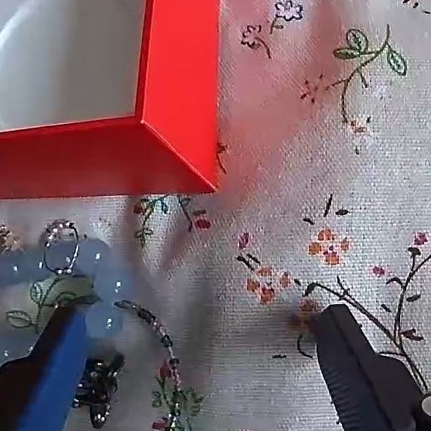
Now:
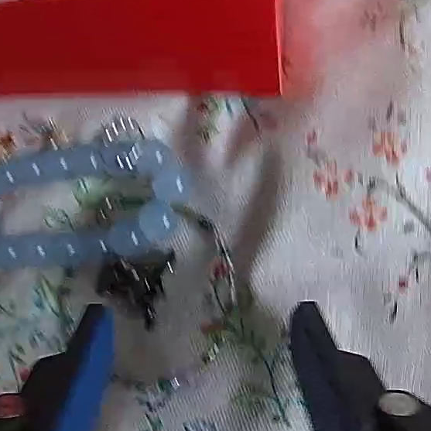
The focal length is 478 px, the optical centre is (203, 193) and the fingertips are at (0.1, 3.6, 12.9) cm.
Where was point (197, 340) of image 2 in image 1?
out of view
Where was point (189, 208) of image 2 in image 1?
[132, 311]
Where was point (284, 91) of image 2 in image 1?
[217, 186]
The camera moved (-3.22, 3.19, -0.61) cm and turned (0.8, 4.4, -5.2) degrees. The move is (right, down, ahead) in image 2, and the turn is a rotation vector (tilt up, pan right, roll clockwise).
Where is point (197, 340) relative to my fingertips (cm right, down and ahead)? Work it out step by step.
In image 1: out of view, so can't triangulate
Depth by eye ≈ 13.9 cm
Right of the camera = (x − centre x) × depth ÷ focal length = (197 − 203) × 13.9 ÷ 478 = -0.2 cm
Down from the camera = (y − centre y) × depth ÷ focal length = (340 − 193) × 13.9 ÷ 478 = 4.3 cm
From the fingertips = (right, down, depth) − fingertips = (-0.2, 4.3, 13.9) − (0.1, 3.6, 12.9) = (-0.3, 0.7, 1.0) cm
Between the fingers? maybe
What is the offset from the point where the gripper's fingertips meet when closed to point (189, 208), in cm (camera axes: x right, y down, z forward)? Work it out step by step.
In image 1: (132, 311)
Lens distortion: small
Without the rotation = (132, 311) rotated by (-0.8, -4.4, 5.2) degrees = (83, 311)
Disparity in x = 83 − 189 = -106 px
Pixels from centre = 83 − 203 = -120 px
Depth = (focal length × move right − pixels from centre × move ahead) ÷ disparity = (478 × (-3.22) − (-120) × (-0.61)) ÷ (-106) = (-1539.16 − 73.2) ÷ (-106) = -1612.36 ÷ (-106) = 15.2 cm
Right of the camera = (x − centre x) × depth ÷ focal length = (189 − 203) × 15.2 ÷ 478 = -0.4 cm
Down from the camera = (y − centre y) × depth ÷ focal length = (208 − 193) × 15.2 ÷ 478 = 0.5 cm
From the fingertips = (right, down, depth) − fingertips = (-0.4, 0.5, 15.2) − (0.1, 3.6, 12.9) = (-0.5, -3.1, 2.3) cm
Between the fingers? no
